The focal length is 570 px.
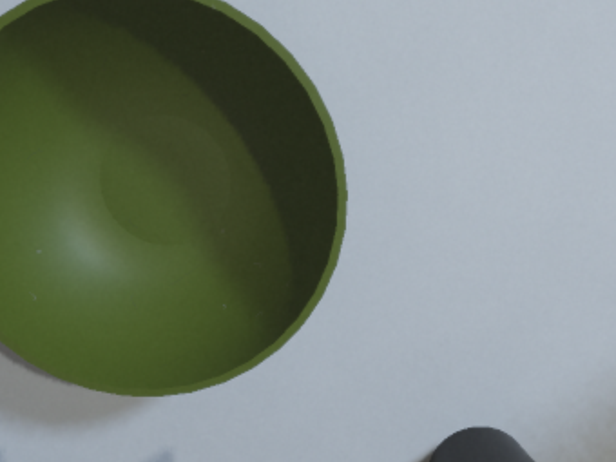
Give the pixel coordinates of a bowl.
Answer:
[134,187]

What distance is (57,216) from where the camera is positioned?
0.223 meters

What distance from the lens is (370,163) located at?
0.237m

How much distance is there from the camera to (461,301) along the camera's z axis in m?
0.253

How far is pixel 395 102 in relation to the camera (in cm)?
23.2

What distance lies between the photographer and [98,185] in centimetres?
22.9

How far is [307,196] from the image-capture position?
211 millimetres
